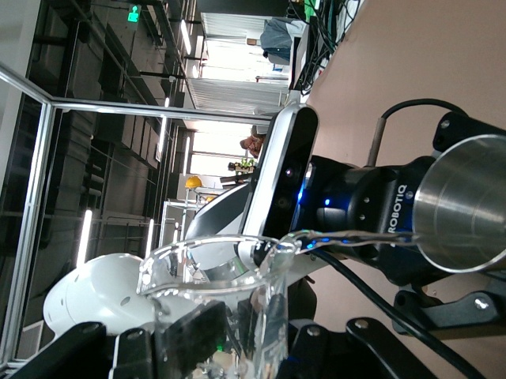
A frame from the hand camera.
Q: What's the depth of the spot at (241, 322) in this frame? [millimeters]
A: 107 millimeters
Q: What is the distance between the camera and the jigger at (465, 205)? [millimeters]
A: 122 millimeters
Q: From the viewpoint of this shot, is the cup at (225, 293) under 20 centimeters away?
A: yes
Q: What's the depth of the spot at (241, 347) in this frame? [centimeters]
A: 10.7 centimeters
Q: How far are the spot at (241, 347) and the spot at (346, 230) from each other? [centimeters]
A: 13.6 centimeters
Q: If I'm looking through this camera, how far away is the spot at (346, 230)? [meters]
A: 0.220 meters
